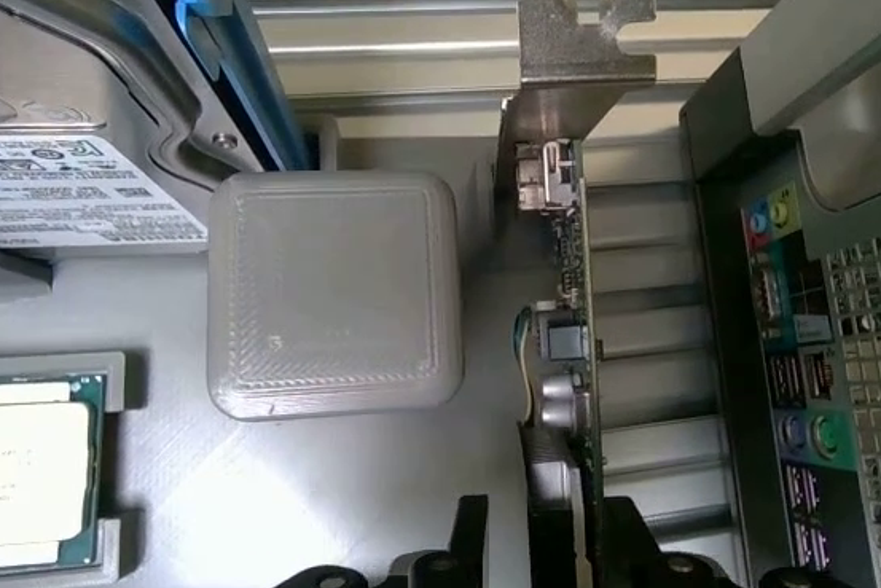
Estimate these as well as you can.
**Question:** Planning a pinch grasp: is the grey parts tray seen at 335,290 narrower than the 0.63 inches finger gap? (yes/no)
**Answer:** no

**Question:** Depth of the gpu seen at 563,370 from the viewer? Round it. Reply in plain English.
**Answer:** Somewhere near 5 inches.

